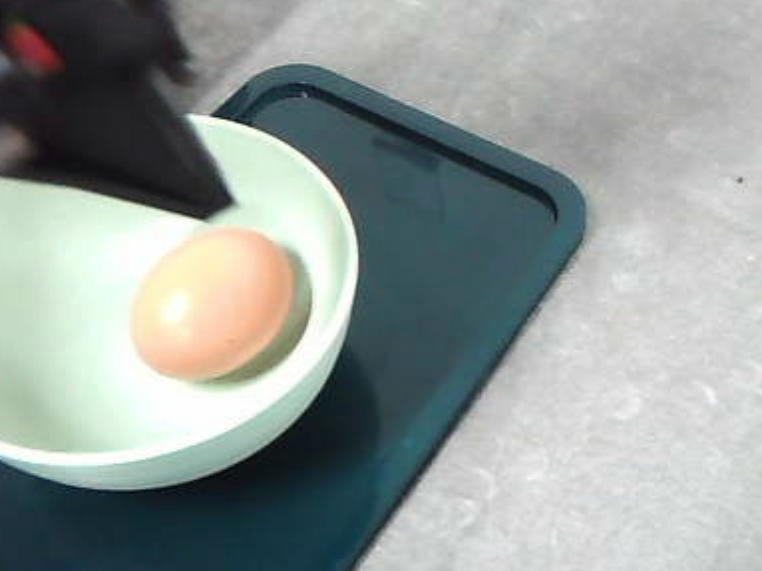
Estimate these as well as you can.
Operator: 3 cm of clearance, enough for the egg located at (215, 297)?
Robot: No
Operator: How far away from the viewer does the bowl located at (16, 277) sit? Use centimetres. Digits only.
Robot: 30
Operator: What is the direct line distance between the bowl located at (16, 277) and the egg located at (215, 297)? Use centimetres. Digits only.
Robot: 7
